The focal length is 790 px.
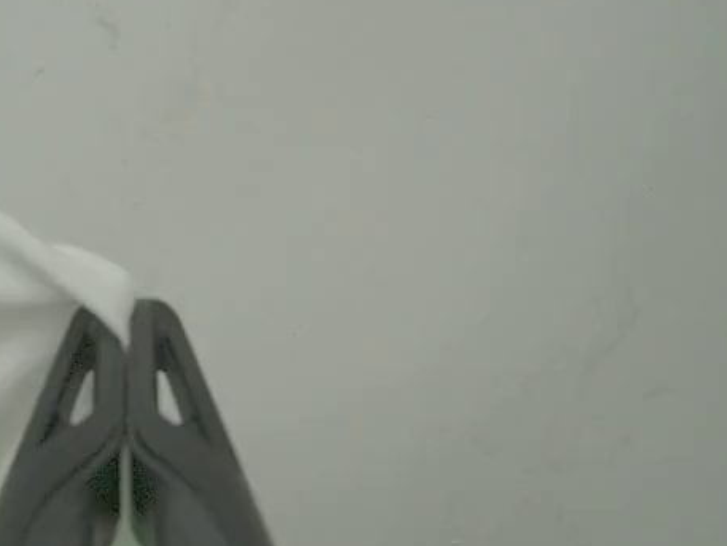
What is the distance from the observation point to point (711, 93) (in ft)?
1.43

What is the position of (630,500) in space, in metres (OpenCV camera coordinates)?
(0.124, 0.109, 0.438)

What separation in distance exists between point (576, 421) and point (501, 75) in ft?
0.58

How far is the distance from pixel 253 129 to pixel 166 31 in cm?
7.6

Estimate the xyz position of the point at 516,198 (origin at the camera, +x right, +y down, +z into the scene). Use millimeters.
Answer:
(73, -38, 432)

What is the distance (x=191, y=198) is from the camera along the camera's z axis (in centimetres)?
42.5

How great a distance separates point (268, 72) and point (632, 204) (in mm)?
192

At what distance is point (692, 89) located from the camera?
436mm

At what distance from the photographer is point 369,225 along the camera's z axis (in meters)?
0.43

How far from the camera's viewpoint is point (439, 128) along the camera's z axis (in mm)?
431

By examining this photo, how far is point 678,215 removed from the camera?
435 mm

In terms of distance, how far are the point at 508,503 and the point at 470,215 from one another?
14.6 centimetres

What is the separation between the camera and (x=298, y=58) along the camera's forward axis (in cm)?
42.9

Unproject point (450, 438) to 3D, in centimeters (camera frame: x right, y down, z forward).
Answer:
(4.1, 8.3, 43.2)

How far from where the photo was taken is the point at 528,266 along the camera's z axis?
430 millimetres

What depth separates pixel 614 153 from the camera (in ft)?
1.43

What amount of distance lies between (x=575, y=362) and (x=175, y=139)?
0.759 feet

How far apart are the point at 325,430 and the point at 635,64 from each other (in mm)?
241
